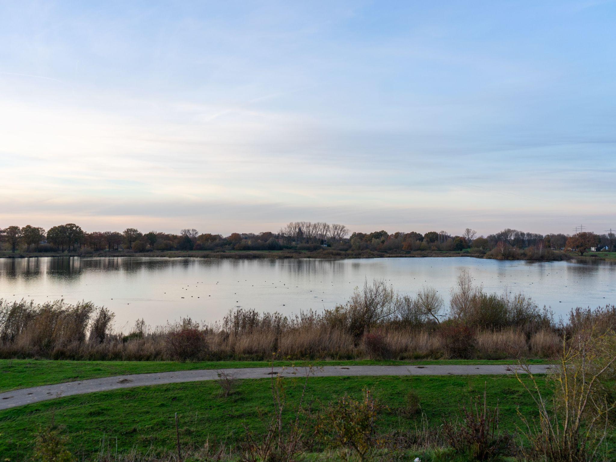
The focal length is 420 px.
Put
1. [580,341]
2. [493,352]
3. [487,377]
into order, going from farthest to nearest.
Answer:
[493,352] → [487,377] → [580,341]

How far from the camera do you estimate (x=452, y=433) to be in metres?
5.40

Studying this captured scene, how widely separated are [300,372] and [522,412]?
4682 mm

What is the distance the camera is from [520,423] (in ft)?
23.3

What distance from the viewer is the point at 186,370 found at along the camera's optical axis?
10.1m

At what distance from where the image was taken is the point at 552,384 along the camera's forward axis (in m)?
8.03

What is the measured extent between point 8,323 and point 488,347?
1695cm

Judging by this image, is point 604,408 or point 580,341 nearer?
point 580,341

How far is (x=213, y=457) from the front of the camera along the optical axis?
18.1ft

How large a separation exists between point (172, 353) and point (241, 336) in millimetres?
3066

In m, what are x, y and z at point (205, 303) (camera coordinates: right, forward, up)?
(-6.70, 27.56, -4.74)

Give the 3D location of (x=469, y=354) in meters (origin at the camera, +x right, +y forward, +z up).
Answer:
(4.99, 13.03, -3.82)

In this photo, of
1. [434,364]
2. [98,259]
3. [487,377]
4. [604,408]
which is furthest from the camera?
[98,259]

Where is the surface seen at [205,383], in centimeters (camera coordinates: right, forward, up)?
(-213, 878, -320)

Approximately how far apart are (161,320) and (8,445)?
55.6 ft

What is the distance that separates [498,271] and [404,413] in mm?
51017

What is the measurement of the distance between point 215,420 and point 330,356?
653cm

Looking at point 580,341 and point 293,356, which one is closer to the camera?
point 580,341

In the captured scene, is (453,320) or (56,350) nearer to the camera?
(56,350)

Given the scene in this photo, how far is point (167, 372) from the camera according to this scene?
987 cm

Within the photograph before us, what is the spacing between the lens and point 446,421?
276 inches

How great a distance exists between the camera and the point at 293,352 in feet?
43.7

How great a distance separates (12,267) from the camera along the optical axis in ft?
170
